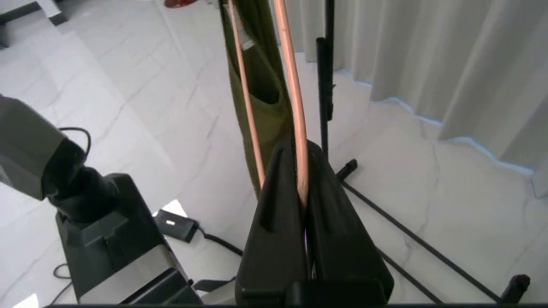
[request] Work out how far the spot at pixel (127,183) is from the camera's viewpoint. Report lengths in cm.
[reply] 55.8 centimetres
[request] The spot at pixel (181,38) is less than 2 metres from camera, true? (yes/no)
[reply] no
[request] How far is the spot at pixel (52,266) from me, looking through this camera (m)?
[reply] 1.191 metres
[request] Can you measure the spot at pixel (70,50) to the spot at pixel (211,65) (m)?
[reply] 1.542 metres
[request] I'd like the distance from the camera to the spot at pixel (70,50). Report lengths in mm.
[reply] 2552 millimetres
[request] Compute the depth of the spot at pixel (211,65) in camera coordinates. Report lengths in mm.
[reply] 2065 millimetres
